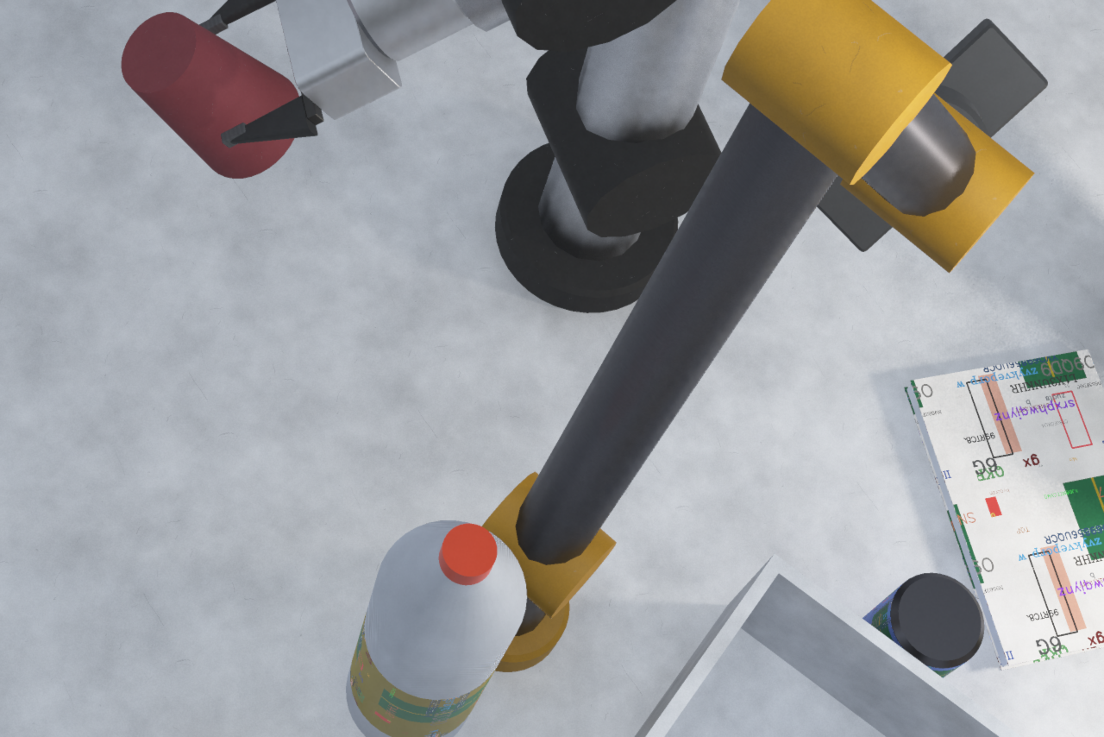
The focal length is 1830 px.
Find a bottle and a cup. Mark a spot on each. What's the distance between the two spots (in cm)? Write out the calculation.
Bottle: at (434, 630), depth ≈ 101.9 cm
Cup: at (205, 91), depth ≈ 99.8 cm
Offset across the image ≈ 32.2 cm
Depth offset = 101.9 - 99.8 = 2.1 cm
Straight-line distance = sqrt(offset across the image^2 + depth offset^2) = sqrt(32.2^2 + 2.1^2) = 32.3 cm
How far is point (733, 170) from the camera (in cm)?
78.6
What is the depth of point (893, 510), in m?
1.383
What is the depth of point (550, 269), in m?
1.375
